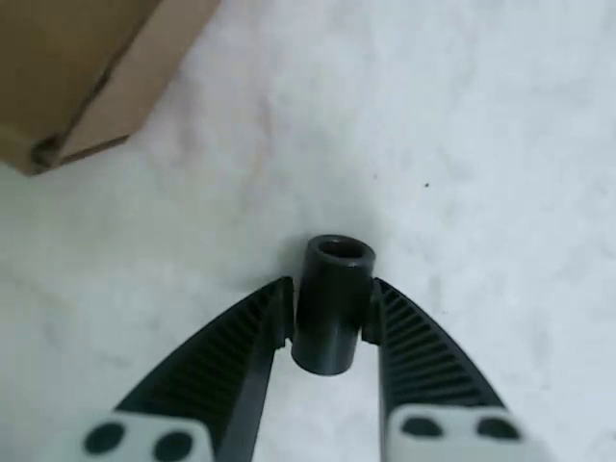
Report the point-to-point distance between pixel (x=379, y=248) and pixel (x=166, y=89).
A: 152 millimetres
B: 317 millimetres
C: 72 millimetres
=> C
So how far away from us is pixel (x=543, y=255) in this picture?
A: 326 millimetres
B: 128 millimetres
C: 204 millimetres
D: 80 millimetres
=> B
For this image, is pixel (x=379, y=248) less than 200 millimetres away from the camera?
A: No
B: Yes
=> B
